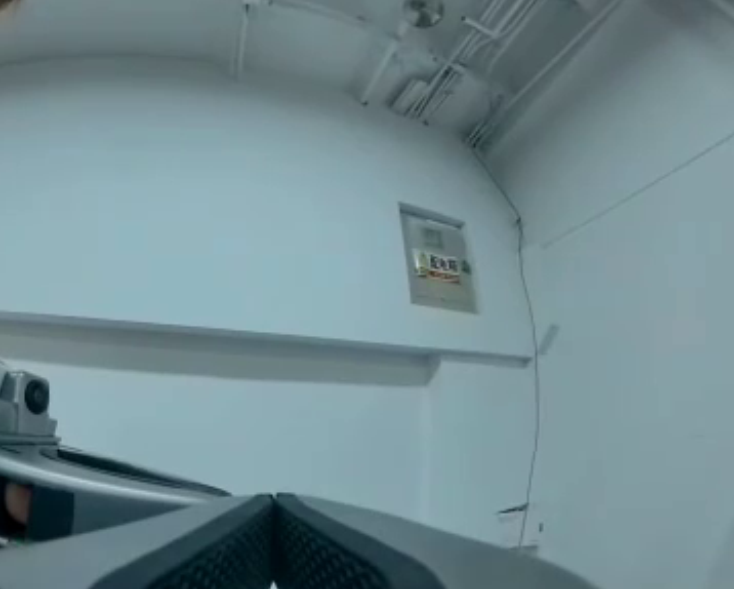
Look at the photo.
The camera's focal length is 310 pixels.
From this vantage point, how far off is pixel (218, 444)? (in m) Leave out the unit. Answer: 0.95
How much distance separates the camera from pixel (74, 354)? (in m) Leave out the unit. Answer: 0.80
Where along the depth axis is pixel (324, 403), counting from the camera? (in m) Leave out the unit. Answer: 1.21
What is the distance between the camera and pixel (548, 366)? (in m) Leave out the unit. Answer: 1.64
